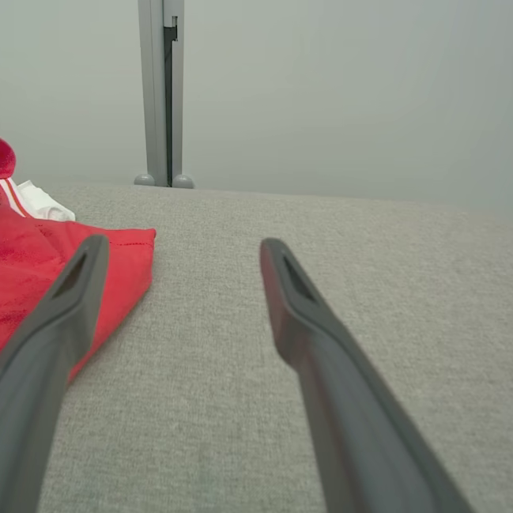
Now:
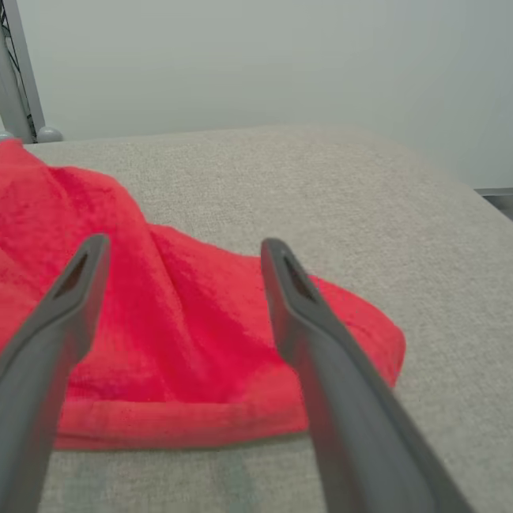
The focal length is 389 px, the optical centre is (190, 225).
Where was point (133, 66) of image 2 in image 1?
[270, 133]
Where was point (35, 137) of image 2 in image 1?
[170, 182]
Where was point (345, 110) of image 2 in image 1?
[476, 195]
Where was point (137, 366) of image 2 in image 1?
hidden
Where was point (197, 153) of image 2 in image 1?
[344, 218]
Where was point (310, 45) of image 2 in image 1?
[446, 130]
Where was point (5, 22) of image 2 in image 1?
[169, 87]
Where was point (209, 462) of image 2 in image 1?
hidden
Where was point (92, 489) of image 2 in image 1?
[286, 483]
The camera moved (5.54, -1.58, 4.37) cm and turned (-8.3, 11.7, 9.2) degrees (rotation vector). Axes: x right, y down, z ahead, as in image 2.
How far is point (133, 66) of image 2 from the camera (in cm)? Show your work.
Match in image 1: (270, 133)
Lens distortion: small
Without the rotation = (270, 133) rotated by (8.3, -11.7, -9.2) degrees = (171, 67)
Parallax in x = 171 - 133 = 38 px
Pixels from centre = 171 - 190 = -19 px
Depth = (focal length * move right - pixels from centre * move ahead) / parallax = (389 * 5.54 - (-19) * 4.37) / 38 = (2155.06 - (-83.03)) / 38 = 2238.09 / 38 = 58.9 cm
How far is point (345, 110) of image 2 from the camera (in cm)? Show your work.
Match in image 1: (476, 195)
Lens distortion: too large to triangulate
Depth ≈ 66.4 cm
